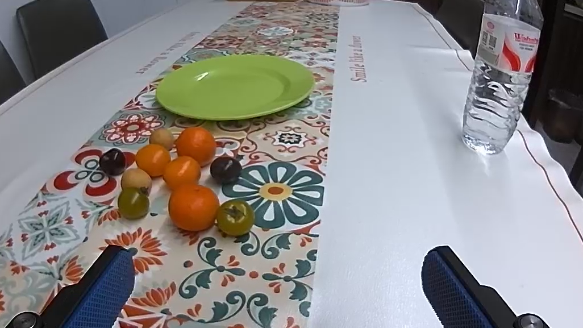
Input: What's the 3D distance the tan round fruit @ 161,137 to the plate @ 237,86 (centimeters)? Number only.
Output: 17.2
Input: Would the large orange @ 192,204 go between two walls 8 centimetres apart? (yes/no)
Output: Yes.
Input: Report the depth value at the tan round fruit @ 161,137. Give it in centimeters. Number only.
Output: 35.7
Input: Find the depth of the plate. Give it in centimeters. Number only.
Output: 49.7
